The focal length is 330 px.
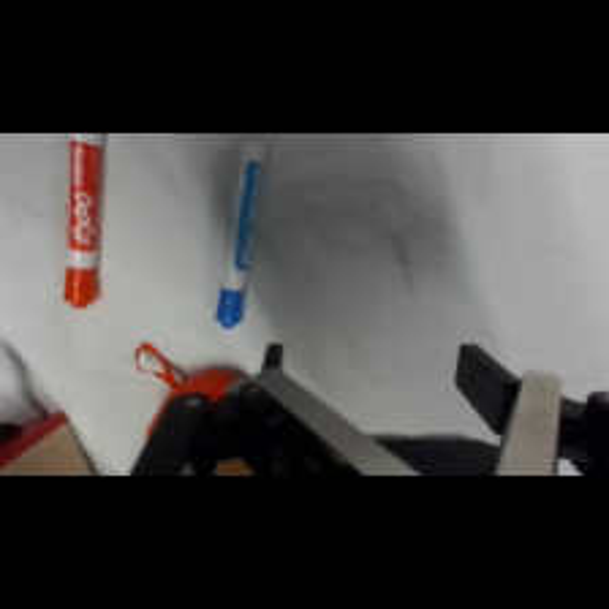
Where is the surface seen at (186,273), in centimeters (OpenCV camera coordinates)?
(-8.3, -2.5, 22.9)

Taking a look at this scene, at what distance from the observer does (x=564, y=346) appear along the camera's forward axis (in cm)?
24.9

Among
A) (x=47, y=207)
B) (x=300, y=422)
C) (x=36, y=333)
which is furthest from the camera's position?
(x=36, y=333)

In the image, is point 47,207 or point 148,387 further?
point 148,387

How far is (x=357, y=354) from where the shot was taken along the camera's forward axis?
24.7cm

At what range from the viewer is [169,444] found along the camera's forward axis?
0.273 ft

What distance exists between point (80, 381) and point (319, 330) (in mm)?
185

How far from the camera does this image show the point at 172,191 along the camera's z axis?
215mm

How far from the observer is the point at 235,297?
22.3 centimetres

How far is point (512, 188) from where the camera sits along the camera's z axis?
218mm

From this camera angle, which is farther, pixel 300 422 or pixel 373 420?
pixel 373 420

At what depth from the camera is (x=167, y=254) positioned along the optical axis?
225 millimetres

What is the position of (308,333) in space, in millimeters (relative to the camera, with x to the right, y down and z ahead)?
(2, 18, 242)

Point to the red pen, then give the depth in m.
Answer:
(85, 218), 0.208 m

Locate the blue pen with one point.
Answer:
[240, 235]

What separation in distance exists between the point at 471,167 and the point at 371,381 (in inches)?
6.48

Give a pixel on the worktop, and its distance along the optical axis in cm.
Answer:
(449, 232), 22.4 cm

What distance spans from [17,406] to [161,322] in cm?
13.6

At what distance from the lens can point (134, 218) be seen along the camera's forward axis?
0.219 metres

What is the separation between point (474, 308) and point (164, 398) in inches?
9.53
